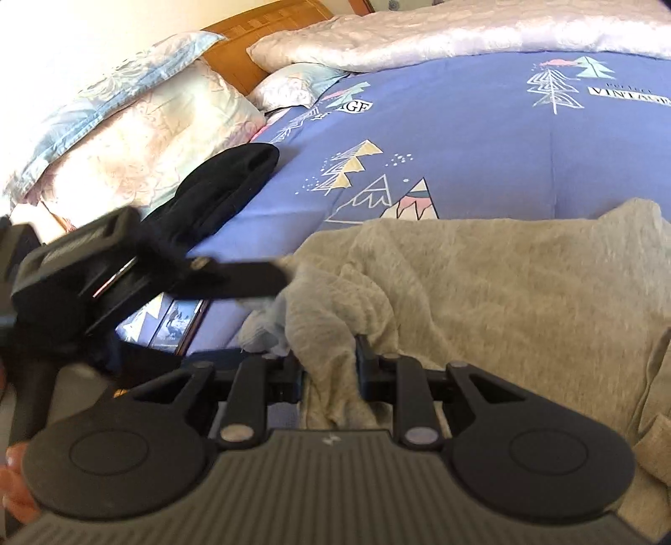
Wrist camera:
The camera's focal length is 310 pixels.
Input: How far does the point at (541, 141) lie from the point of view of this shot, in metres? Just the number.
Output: 0.309
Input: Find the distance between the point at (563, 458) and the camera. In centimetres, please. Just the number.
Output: 4.0
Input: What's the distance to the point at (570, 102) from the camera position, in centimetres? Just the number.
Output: 32.8
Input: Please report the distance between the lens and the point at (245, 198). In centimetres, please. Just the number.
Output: 52.4
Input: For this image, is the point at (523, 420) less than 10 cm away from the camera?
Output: Yes.
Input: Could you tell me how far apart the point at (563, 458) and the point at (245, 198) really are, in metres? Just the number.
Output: 0.546
